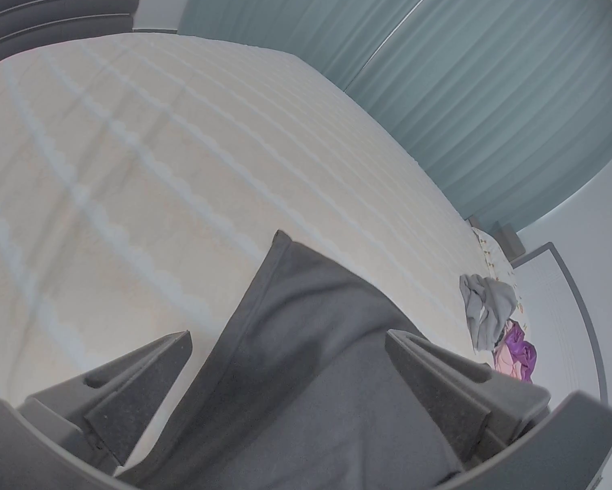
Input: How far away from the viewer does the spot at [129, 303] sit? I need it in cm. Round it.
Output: ~11 centimetres
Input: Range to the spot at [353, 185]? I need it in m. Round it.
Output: ~0.39 metres
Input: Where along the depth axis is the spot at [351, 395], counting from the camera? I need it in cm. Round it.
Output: ~18 centimetres
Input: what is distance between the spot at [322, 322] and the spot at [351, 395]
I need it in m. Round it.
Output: ~0.08 metres
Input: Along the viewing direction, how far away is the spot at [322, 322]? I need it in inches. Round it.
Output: ~8 inches
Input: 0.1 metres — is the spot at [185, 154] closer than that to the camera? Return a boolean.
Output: False
